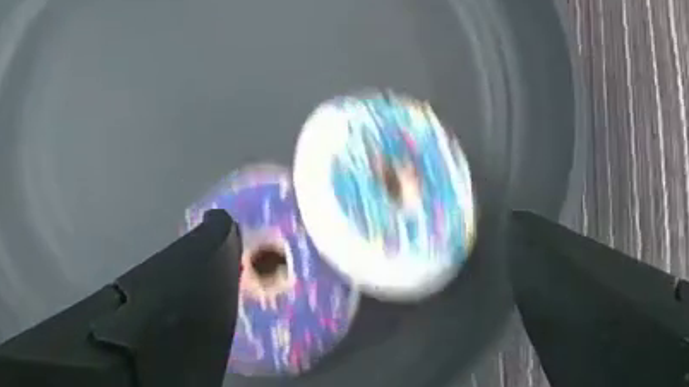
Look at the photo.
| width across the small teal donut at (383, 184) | 4.2 centimeters |
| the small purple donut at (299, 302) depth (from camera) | 13.6 centimeters |
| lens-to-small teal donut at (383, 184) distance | 13.1 centimeters |
